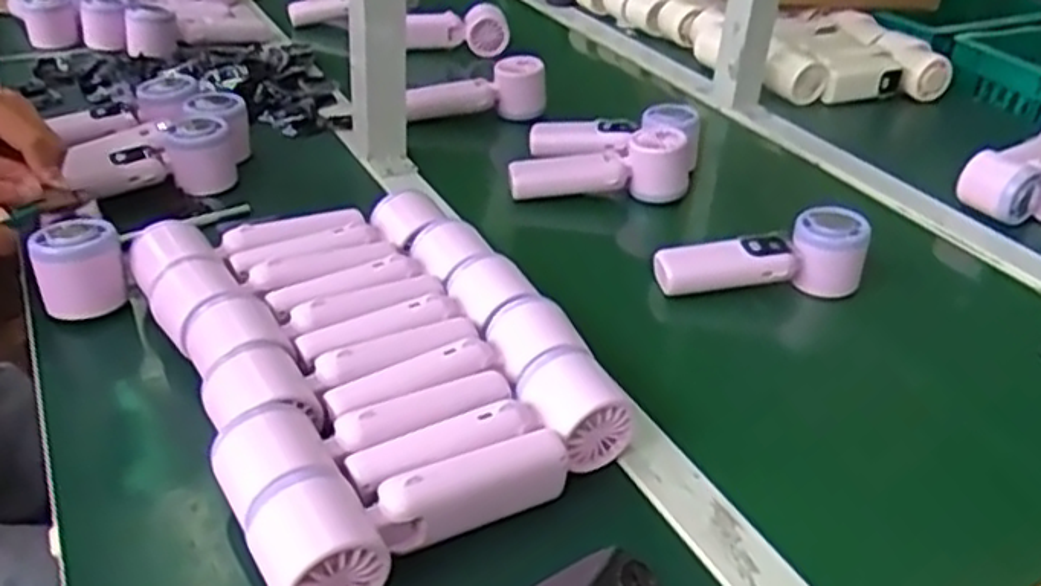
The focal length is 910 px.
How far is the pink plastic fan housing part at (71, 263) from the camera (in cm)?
64.3
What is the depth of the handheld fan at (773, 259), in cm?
72.8
